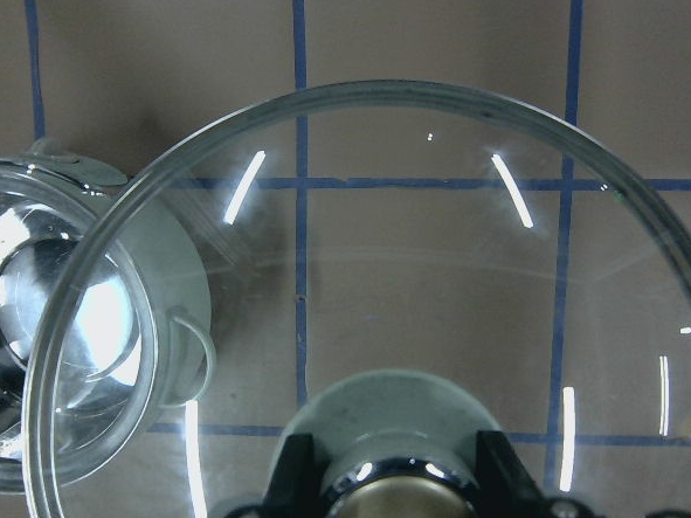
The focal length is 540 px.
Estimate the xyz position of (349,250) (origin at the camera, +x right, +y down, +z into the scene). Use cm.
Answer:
(0.3, -0.7, 49.8)

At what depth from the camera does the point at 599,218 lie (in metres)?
0.480

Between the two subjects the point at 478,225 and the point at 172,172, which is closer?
the point at 172,172

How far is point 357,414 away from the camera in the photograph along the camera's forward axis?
0.145 m

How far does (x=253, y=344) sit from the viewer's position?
516 millimetres

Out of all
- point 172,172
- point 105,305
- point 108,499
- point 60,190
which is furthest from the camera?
point 108,499

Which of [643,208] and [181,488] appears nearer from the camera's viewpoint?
[643,208]

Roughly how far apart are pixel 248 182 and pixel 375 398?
377mm

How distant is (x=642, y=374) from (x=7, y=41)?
0.652m

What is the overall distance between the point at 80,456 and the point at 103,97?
0.306 meters

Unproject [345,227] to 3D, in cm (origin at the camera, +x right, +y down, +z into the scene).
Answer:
(0.0, -2.9, 49.5)

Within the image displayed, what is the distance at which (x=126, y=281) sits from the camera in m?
0.379

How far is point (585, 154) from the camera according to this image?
0.176 metres

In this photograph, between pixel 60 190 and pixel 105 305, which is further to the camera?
pixel 105 305

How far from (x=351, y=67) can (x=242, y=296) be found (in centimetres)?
22.9

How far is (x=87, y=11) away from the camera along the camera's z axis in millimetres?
484

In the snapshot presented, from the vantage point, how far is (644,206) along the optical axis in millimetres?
177

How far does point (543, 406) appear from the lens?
0.505m

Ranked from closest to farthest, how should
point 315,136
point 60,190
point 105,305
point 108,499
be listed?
point 60,190 → point 105,305 → point 315,136 → point 108,499

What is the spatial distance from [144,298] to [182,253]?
0.274 feet

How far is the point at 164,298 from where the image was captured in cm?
39.9

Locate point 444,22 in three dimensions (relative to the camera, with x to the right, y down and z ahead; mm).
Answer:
(85, -202, 466)
